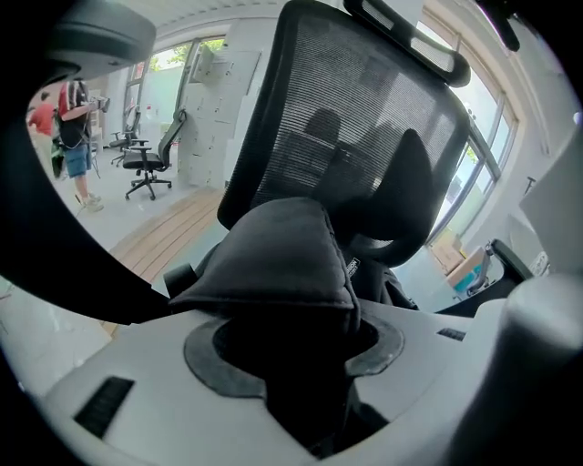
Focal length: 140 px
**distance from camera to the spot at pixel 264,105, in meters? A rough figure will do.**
0.16 meters

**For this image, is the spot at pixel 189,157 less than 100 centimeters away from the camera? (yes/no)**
no

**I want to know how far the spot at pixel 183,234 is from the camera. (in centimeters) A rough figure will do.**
92 centimeters

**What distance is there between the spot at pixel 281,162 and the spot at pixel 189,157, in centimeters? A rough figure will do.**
209 centimeters

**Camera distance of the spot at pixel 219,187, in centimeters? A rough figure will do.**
168 centimeters

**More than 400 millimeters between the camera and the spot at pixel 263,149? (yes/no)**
no

